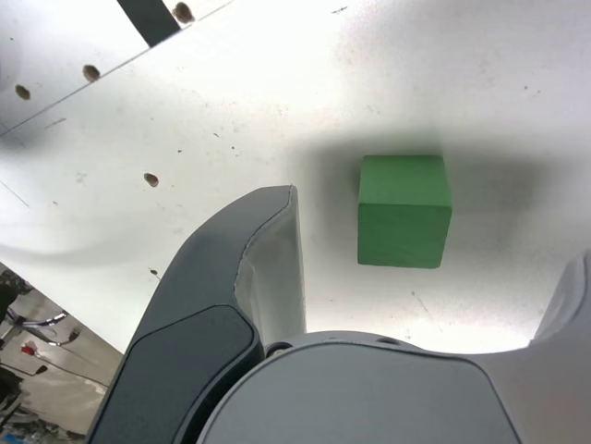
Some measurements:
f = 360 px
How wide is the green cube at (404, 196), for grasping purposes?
0.038 meters
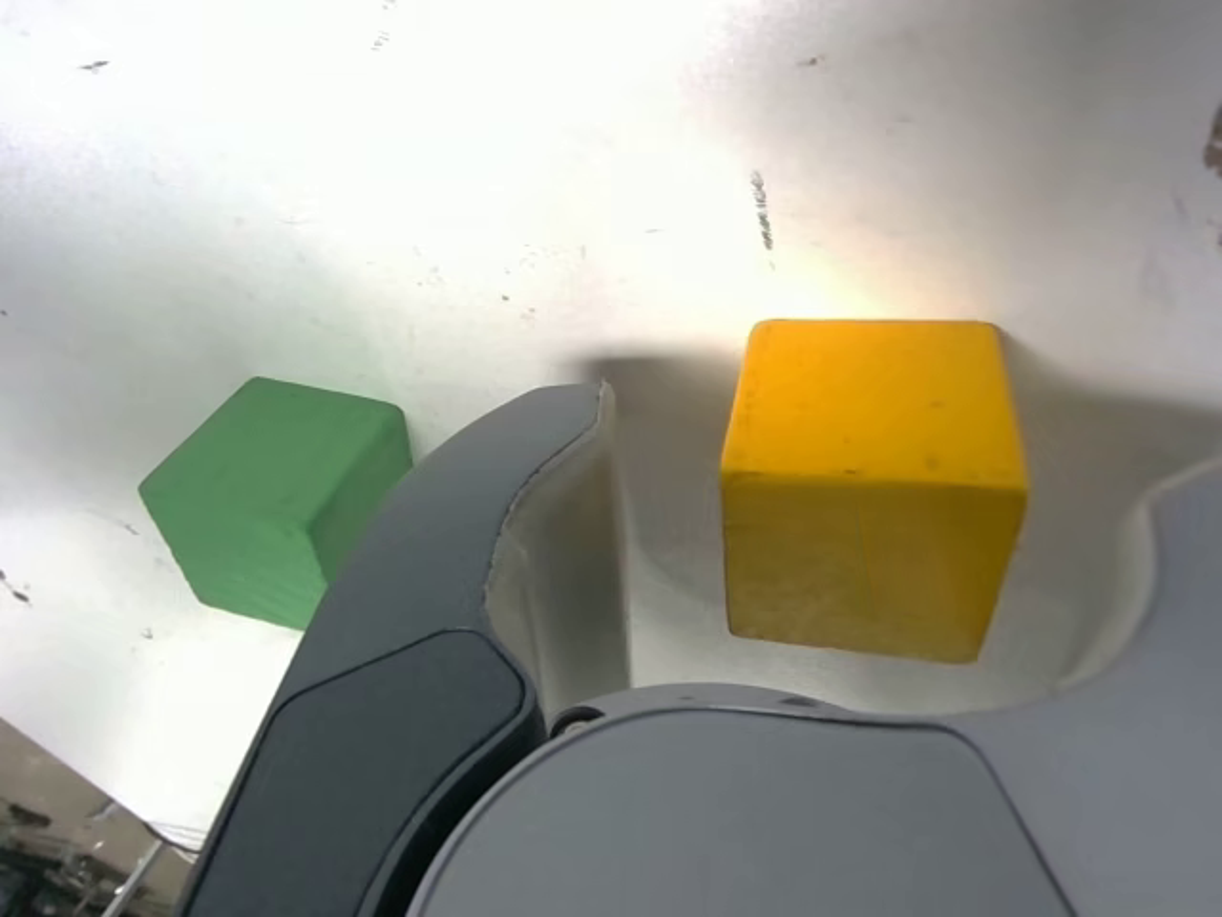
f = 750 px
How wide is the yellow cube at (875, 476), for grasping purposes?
0.039 meters
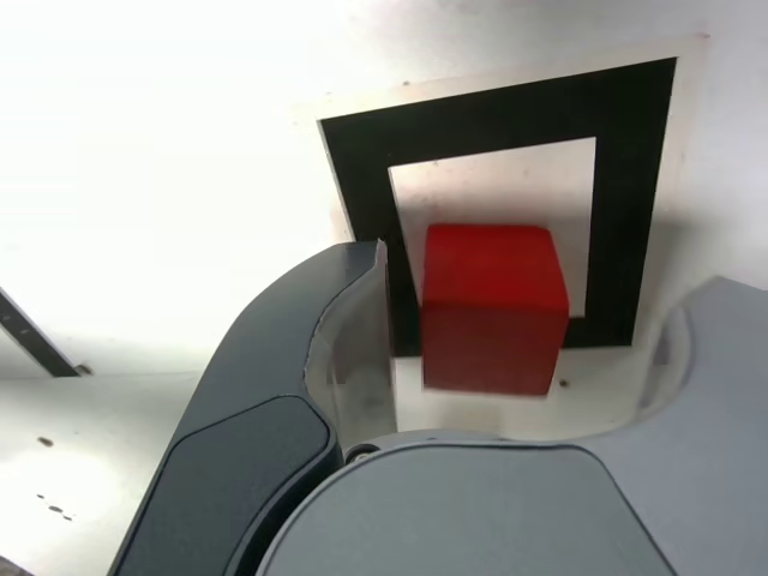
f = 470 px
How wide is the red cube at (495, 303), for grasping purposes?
0.039 meters
